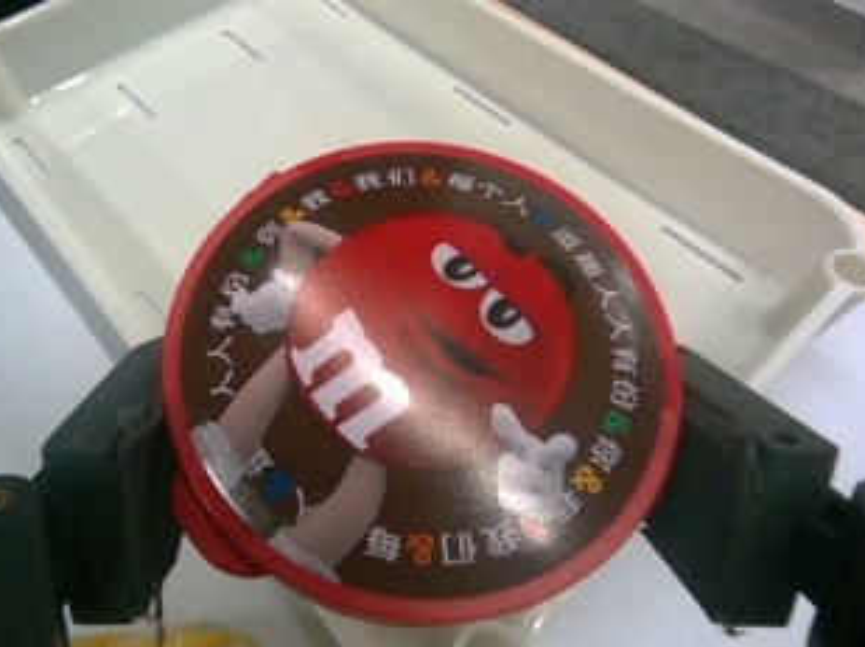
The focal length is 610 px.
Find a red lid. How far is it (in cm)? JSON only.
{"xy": [424, 393], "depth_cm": 7.7}
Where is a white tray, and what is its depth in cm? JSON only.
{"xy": [132, 105], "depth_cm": 29.2}
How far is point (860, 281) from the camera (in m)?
0.185
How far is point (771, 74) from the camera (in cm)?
124.3
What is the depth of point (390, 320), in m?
0.081
